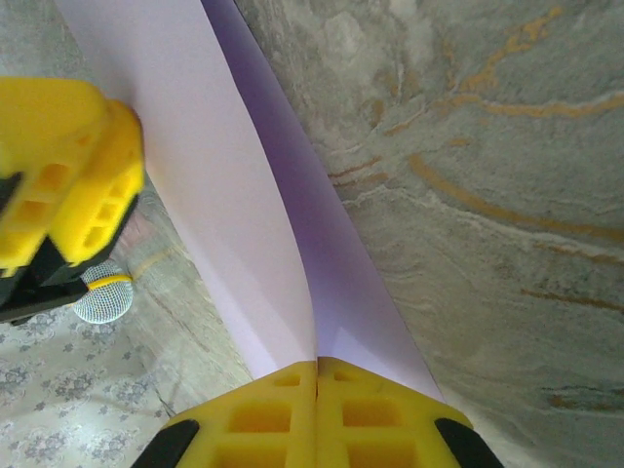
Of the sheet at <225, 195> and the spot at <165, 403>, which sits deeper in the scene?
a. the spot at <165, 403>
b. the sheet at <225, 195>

a

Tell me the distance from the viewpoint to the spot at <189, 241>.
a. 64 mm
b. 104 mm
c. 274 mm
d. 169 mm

d

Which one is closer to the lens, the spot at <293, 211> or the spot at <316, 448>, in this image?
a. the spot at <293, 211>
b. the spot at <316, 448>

b

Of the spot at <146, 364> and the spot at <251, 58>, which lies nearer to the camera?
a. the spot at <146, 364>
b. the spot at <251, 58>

b

